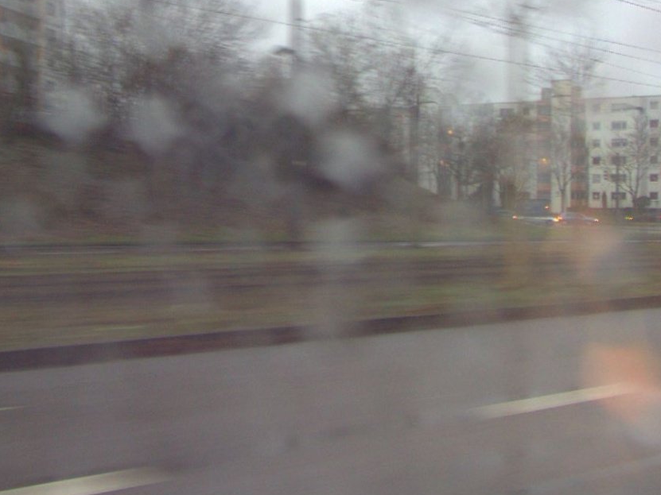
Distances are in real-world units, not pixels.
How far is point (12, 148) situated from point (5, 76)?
5.45m

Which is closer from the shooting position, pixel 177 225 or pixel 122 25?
pixel 122 25

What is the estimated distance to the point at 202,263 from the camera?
14.2 m

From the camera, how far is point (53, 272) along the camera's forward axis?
1201 centimetres

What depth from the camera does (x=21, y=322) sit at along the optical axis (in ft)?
23.6

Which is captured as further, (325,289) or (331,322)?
(325,289)

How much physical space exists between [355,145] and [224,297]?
4390cm

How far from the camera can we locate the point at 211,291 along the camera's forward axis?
32.6ft

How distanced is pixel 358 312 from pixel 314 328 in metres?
0.84

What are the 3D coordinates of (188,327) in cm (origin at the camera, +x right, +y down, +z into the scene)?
(-144, 79, 792)

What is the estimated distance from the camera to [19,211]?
1184 inches

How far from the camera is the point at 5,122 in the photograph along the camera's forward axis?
37.8 m

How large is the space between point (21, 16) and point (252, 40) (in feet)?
41.8

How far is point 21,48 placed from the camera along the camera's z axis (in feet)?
111

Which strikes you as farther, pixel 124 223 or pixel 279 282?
pixel 124 223

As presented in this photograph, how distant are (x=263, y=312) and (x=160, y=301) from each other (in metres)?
1.14

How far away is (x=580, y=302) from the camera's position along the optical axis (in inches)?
470

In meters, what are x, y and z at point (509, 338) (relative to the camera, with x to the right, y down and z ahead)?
(1.80, 0.89, 8.73)

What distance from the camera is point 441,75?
29532 mm

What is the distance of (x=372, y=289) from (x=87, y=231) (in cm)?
2019

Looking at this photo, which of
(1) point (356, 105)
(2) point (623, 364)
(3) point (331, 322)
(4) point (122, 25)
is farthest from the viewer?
(1) point (356, 105)

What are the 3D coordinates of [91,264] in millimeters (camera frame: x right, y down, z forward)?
(-4268, 319, 13620)

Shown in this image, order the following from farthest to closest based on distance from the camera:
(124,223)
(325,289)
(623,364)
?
1. (124,223)
2. (325,289)
3. (623,364)
